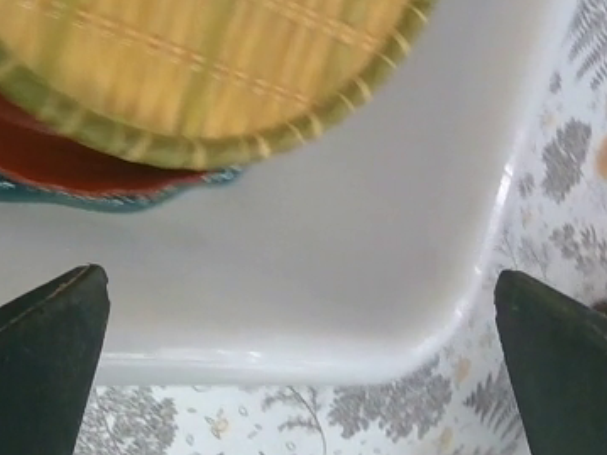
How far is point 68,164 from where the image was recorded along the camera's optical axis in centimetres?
19.4

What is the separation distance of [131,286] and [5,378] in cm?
9.3

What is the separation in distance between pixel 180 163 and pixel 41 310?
95 mm

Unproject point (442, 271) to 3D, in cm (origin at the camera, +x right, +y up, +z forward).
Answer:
(5.1, -1.6, 24.4)

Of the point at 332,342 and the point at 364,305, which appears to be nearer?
the point at 332,342

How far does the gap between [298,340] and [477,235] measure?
7.8 centimetres

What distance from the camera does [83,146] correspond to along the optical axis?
195 millimetres

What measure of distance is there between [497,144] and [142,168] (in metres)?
0.12

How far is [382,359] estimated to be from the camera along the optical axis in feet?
0.75

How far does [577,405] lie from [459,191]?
0.14 m

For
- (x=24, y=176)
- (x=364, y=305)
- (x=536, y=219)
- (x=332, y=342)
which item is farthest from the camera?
(x=536, y=219)

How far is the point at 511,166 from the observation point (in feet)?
0.78

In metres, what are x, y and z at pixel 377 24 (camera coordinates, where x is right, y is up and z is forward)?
(0.026, 0.070, 0.227)

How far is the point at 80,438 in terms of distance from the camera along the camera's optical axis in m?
0.32

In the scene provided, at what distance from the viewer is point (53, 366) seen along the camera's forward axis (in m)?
0.12

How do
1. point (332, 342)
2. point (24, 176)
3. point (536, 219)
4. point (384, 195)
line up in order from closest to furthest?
point (24, 176) → point (332, 342) → point (384, 195) → point (536, 219)

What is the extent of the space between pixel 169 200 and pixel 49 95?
68 millimetres

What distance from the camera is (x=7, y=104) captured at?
18.1cm

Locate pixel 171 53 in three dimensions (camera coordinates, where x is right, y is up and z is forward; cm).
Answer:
(-4.0, 5.2, 19.8)

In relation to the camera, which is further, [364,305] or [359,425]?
[359,425]

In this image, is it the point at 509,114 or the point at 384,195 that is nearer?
the point at 509,114

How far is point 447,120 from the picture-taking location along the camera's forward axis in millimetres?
245

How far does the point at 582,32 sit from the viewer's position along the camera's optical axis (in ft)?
1.45
